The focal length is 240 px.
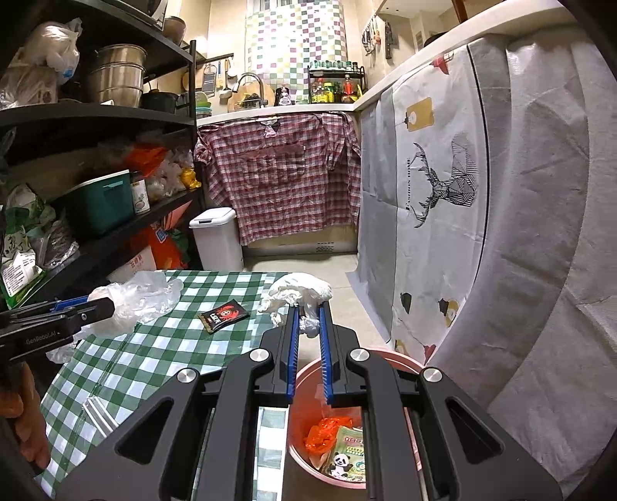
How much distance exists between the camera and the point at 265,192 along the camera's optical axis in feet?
3.800

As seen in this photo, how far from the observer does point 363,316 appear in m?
0.886

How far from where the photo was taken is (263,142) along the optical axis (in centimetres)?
105.7

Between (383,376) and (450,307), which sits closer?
(383,376)

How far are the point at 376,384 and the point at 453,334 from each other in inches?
12.50

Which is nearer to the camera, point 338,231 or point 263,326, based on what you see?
point 263,326

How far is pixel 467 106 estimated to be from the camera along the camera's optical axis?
248mm

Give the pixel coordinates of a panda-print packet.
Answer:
[346, 455]

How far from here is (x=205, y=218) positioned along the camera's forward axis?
1005mm

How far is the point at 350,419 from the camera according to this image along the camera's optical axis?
37.8 centimetres

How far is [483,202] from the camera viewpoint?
28.1 cm

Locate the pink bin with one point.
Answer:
[309, 466]

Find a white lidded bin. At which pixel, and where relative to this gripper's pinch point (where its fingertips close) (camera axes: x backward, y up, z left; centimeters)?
[217,239], offset (-89.0, 9.5, 41.1)

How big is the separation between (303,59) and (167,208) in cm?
150.1

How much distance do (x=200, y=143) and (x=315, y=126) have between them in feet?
1.908

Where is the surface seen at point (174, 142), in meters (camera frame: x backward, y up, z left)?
(-1.014, 0.588, 0.713)

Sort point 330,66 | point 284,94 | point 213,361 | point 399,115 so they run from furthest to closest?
1. point 284,94
2. point 330,66
3. point 399,115
4. point 213,361

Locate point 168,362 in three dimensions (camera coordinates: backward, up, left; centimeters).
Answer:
(-31.7, -18.5, 23.5)

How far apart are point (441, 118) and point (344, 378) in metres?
0.439

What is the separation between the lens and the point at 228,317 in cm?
42.6
